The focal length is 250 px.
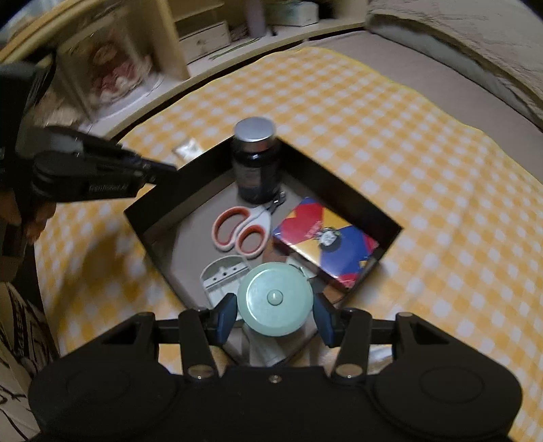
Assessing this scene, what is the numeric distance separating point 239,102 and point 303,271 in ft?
1.084

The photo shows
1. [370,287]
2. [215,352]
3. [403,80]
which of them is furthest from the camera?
[403,80]

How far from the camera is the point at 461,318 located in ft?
0.700

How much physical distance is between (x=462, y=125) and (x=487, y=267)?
1.016 feet

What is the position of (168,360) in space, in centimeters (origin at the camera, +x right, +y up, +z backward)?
(-11.0, -12.4, -21.5)

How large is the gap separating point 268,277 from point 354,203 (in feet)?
0.447

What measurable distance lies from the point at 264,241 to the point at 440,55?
796 mm

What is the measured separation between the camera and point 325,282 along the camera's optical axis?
0.242 meters

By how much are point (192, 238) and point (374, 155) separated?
0.908 feet

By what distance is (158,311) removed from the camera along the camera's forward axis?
237mm

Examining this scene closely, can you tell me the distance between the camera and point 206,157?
0.256 metres

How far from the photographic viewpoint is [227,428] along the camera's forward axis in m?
0.038

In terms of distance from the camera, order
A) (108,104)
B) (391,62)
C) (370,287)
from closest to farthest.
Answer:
(370,287), (108,104), (391,62)

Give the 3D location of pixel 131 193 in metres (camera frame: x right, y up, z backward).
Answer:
(-0.111, 0.033, -0.167)

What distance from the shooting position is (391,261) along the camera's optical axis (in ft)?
0.856

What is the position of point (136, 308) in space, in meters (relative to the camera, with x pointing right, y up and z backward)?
(-0.154, -0.079, -0.236)

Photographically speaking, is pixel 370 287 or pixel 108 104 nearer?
pixel 370 287

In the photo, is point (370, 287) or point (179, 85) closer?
point (370, 287)

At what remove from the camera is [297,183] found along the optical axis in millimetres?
290

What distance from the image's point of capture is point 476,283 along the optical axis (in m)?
0.230

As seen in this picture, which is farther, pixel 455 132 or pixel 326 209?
pixel 455 132

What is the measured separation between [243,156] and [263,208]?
74 mm

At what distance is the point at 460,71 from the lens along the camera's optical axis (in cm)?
48.9
